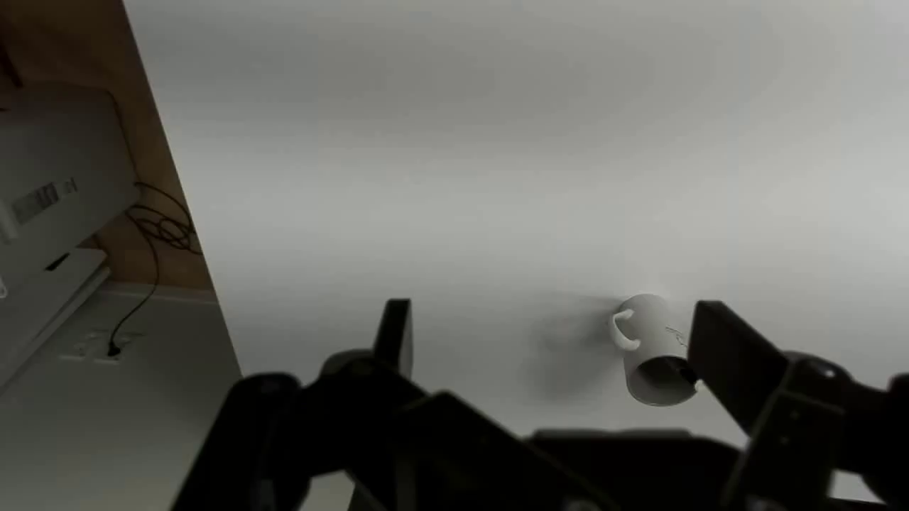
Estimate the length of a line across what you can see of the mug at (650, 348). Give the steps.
Real span ≈ 14.4 cm
Endpoints: (632, 296), (670, 405)
Span in pixels = √((670 − 632)² + (405 − 296)²) = 115 px
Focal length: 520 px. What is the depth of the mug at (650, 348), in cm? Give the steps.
Distance from the camera = focal length × real span ÷ span in pixels = 520 × 14.4 ÷ 115 = 65.1 cm
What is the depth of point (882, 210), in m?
0.602
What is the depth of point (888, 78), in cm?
52.3
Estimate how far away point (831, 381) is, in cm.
11.1
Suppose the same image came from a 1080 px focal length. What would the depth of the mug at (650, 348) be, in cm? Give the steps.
Distance from the camera = focal length × real span ÷ span in pixels = 1080 × 14.4 ÷ 115 = 135.2 cm
